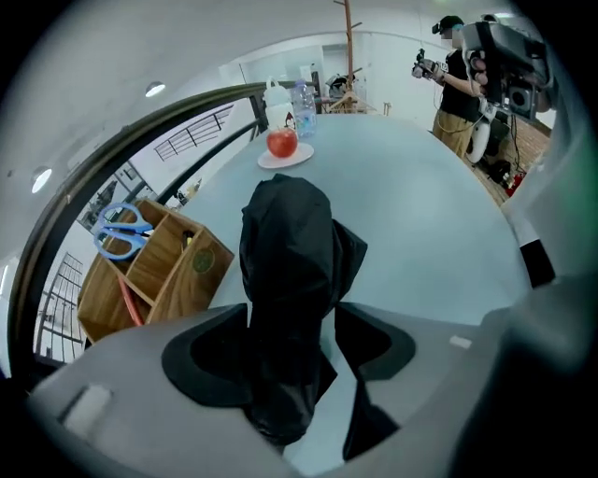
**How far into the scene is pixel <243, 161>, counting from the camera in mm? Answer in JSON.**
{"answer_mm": 404}

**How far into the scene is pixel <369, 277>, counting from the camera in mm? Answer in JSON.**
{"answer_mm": 148}

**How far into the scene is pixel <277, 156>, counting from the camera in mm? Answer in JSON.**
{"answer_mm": 336}

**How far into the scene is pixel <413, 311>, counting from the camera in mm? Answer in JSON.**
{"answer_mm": 114}

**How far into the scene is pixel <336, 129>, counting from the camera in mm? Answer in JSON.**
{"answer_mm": 447}

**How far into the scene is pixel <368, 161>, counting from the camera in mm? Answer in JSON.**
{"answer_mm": 284}

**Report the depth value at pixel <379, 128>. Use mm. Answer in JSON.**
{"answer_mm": 422}

